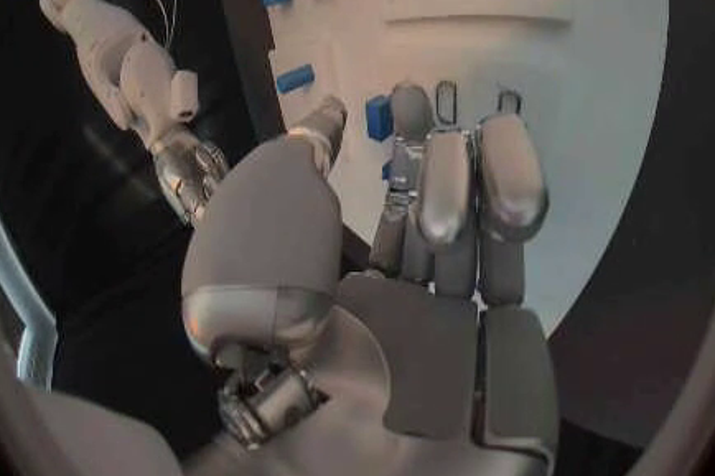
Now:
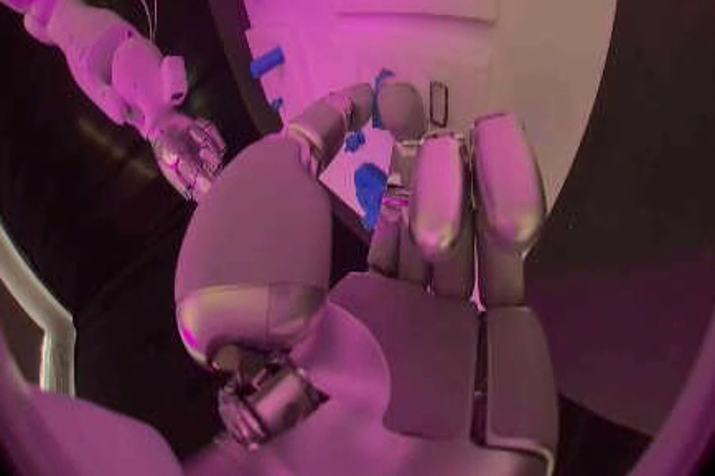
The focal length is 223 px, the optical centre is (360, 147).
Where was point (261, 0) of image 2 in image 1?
[291, 17]
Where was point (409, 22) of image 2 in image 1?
[476, 27]
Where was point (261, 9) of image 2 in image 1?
[290, 26]
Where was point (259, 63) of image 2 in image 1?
[287, 77]
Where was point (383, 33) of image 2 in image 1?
[443, 41]
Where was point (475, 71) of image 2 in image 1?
[548, 76]
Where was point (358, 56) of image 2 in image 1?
[409, 69]
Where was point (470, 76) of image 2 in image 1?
[542, 82]
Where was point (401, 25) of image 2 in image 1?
[466, 31]
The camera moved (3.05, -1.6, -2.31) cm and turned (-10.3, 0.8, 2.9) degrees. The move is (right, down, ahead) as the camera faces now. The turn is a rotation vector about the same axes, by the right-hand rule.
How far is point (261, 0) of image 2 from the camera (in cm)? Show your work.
Match in image 1: (291, 17)
Lens distortion: too large to triangulate
Depth ~ 24.0 cm
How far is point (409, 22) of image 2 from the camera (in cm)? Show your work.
Match in image 1: (476, 27)
Lens distortion: too large to triangulate
Depth ~ 11.7 cm
